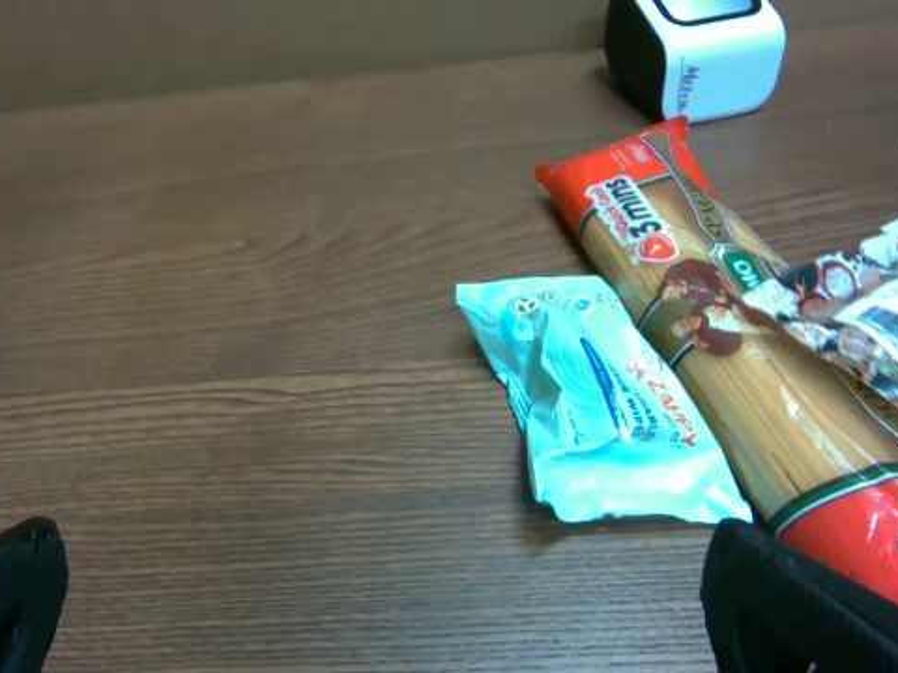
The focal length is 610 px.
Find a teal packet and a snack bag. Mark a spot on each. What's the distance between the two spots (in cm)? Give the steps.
Teal packet: pixel (625, 455), depth ≈ 23.5 cm
Snack bag: pixel (870, 305), depth ≈ 22.7 cm
Offset in the image plane ≈ 10.7 cm
Depth offset = 23.5 - 22.7 = 0.8 cm
Total distance = √(offset in the image plane² + depth offset²) = √(10.7² + 0.8²) = 10.7 cm
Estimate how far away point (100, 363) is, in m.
0.332
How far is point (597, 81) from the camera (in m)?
0.514
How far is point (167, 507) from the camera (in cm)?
26.4
